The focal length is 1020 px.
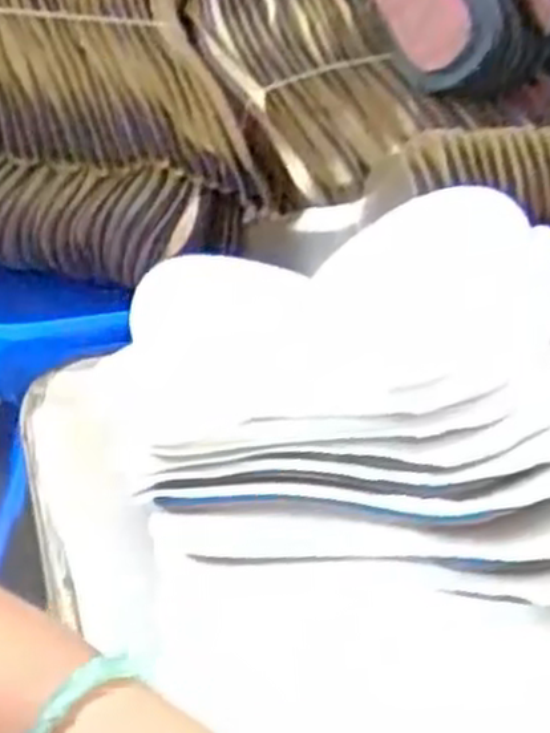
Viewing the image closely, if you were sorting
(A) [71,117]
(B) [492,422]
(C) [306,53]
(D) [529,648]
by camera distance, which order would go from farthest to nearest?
(C) [306,53]
(A) [71,117]
(B) [492,422]
(D) [529,648]

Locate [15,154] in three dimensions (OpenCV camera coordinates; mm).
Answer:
(-186, -151, 721)

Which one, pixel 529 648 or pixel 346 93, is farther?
pixel 346 93

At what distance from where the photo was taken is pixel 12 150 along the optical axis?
0.722m

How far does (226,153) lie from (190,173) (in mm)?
29

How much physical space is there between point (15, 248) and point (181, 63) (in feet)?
0.601

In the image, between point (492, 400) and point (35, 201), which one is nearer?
point (492, 400)

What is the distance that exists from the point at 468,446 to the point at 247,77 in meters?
0.398

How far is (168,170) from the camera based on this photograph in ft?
2.434

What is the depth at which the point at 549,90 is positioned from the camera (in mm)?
819

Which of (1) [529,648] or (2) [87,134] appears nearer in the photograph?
(1) [529,648]

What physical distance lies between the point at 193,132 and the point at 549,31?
0.278 m

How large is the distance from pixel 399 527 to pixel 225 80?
1.427 feet

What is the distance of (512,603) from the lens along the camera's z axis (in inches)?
16.75

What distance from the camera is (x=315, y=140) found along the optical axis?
77.6cm

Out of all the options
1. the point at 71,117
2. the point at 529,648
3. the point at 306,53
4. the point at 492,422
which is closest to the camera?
the point at 529,648

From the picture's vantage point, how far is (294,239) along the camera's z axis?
2.491 ft

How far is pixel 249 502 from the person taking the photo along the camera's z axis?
0.452m

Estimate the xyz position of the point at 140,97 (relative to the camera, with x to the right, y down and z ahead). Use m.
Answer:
(-0.098, -0.192, 0.734)

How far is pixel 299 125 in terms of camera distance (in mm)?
776

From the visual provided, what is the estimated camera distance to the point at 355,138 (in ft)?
2.567

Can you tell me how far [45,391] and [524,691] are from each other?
0.905ft

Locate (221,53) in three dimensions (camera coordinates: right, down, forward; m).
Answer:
(-0.042, -0.233, 0.775)
